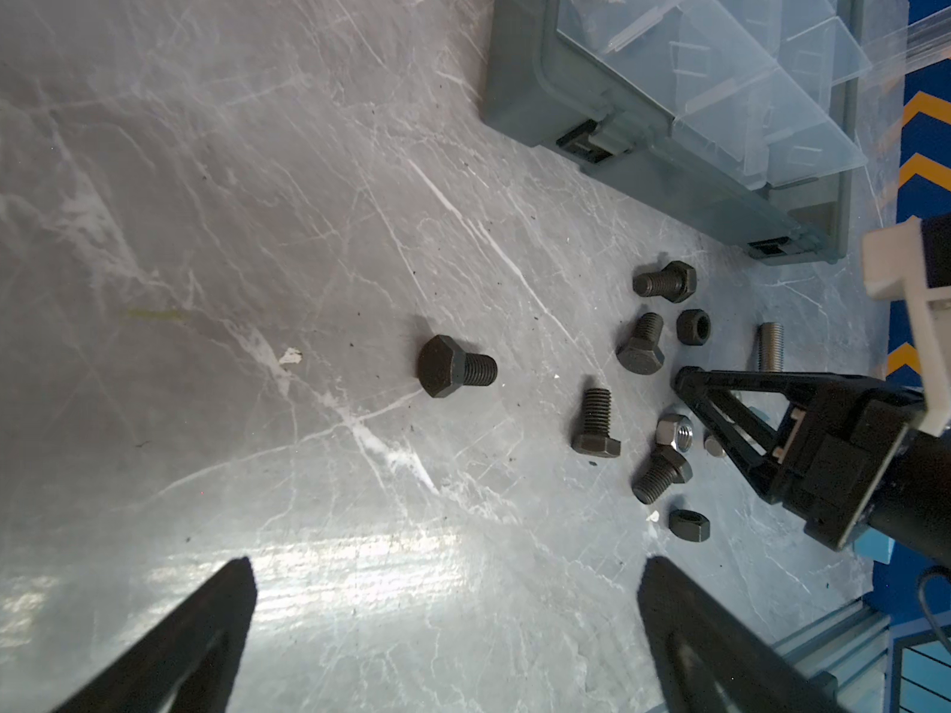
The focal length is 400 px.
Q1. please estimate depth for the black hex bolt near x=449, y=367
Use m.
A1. 0.160

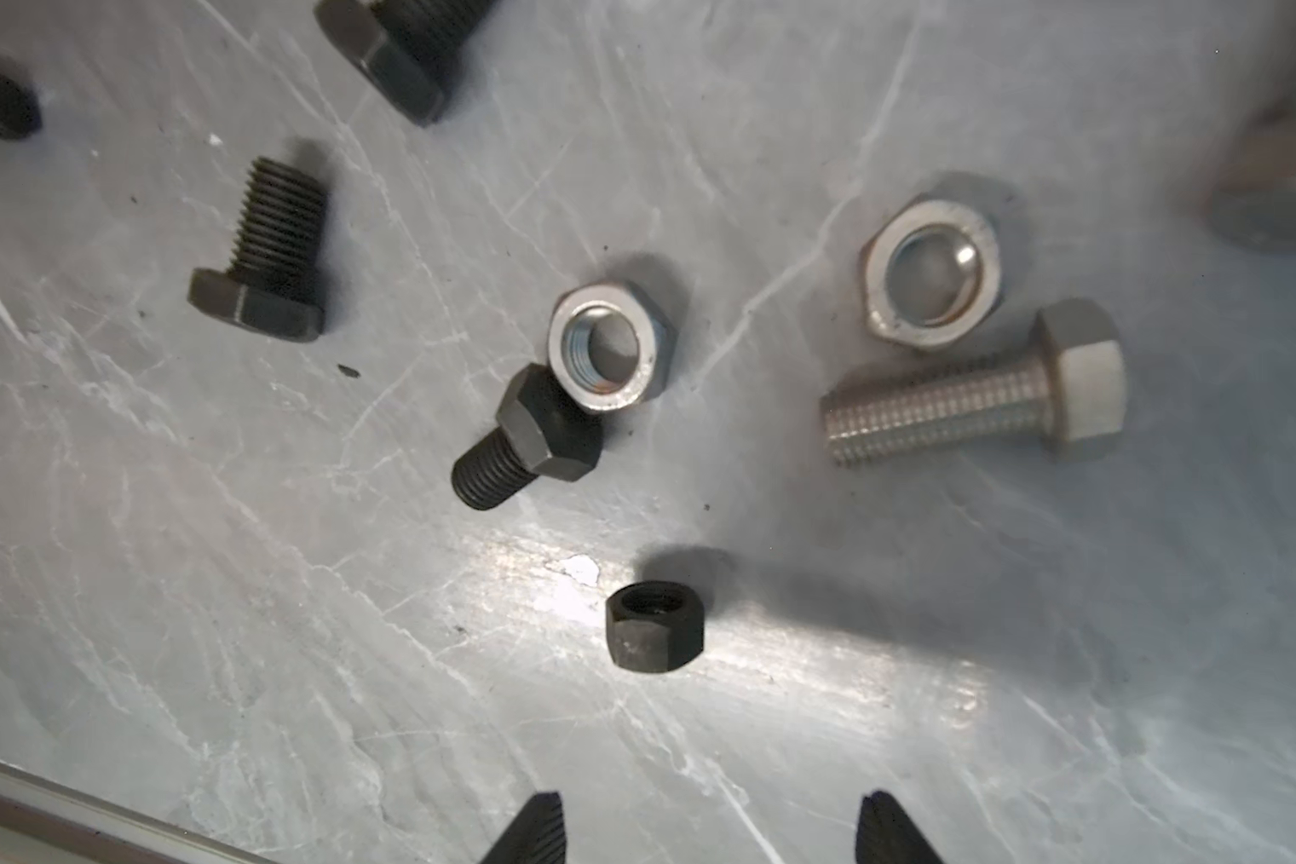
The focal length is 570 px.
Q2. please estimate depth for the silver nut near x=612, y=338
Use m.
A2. 0.128

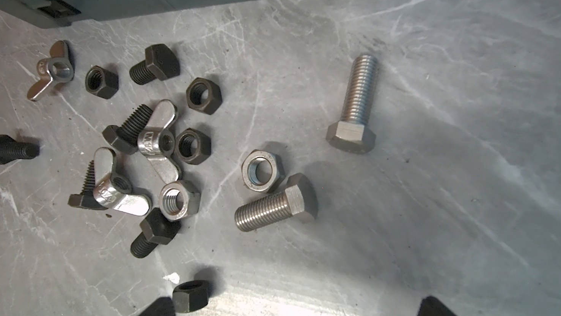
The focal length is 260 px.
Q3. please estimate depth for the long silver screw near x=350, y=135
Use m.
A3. 0.132

